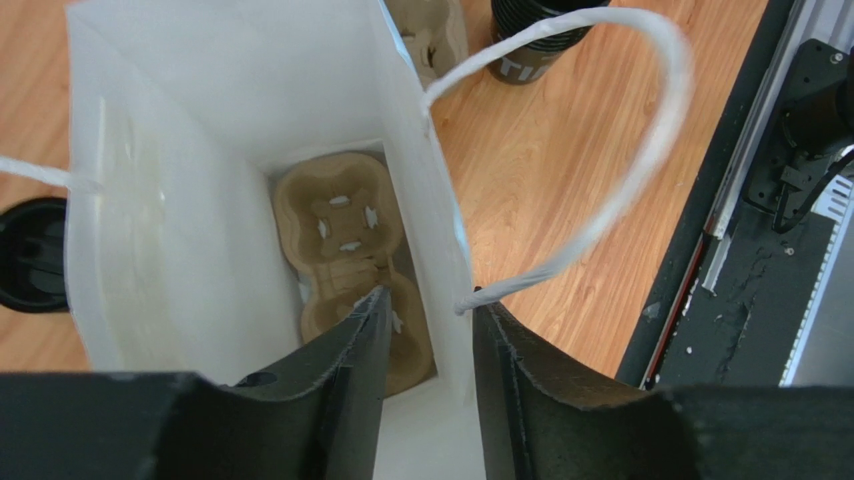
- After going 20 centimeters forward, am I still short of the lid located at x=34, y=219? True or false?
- False
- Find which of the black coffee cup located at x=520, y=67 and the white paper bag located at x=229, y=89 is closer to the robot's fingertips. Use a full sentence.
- Looking at the black coffee cup located at x=520, y=67 and the white paper bag located at x=229, y=89, the one closer to the robot's fingers is the white paper bag.
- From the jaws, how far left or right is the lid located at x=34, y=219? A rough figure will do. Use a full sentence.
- Centering the tool tip on the lid located at x=34, y=219 calls for a sideways translation of 31 centimeters to the left.
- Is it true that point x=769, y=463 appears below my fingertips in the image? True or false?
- True.
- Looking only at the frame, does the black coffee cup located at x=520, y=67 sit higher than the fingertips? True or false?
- True.
